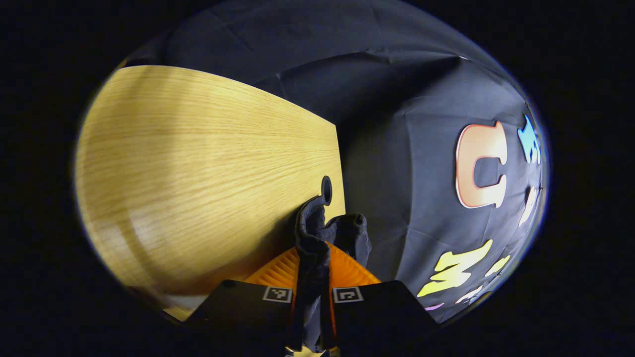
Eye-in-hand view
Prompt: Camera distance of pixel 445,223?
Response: 322 millimeters

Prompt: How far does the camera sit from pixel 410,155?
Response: 323 millimeters

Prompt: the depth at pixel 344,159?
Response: 395 millimeters

